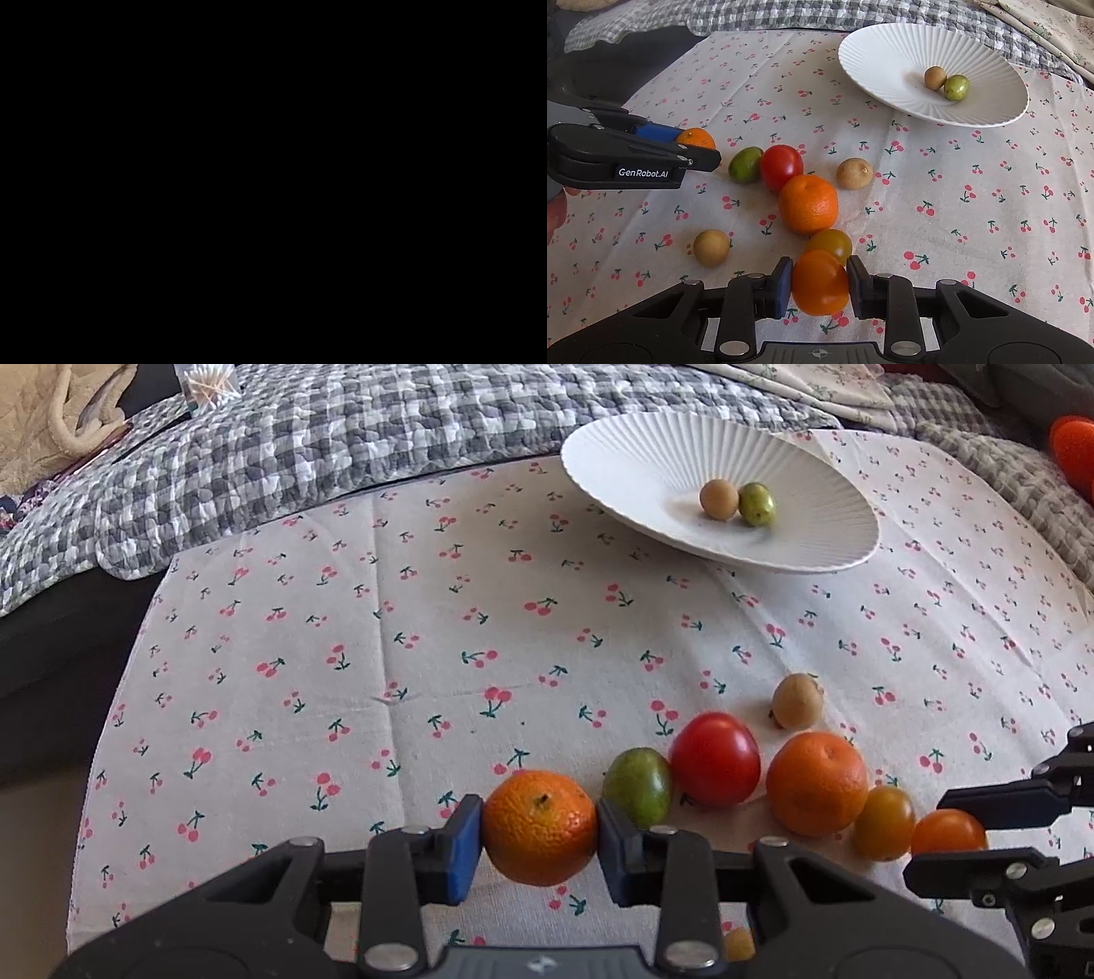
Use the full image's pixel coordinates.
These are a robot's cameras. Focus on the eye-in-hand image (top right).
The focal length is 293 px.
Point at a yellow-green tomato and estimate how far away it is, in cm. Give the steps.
Position in the image: (830, 242)
Opposite edges: (810, 237), (852, 251)
Apparent size = sqrt((852 - 810)^2 + (251 - 237)^2) = 44 px
Real size ≈ 2.9 cm
Distance = focal length * real size / apparent size = 293 * 2.9 / 44 = 19.3 cm
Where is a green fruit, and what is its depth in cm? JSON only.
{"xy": [744, 165], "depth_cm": 23.8}
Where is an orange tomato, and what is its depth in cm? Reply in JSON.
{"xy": [819, 283], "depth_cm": 12.9}
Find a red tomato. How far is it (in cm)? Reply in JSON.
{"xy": [781, 167], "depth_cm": 22.4}
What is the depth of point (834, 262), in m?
0.137
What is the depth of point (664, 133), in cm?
21.8
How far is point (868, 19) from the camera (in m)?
0.394
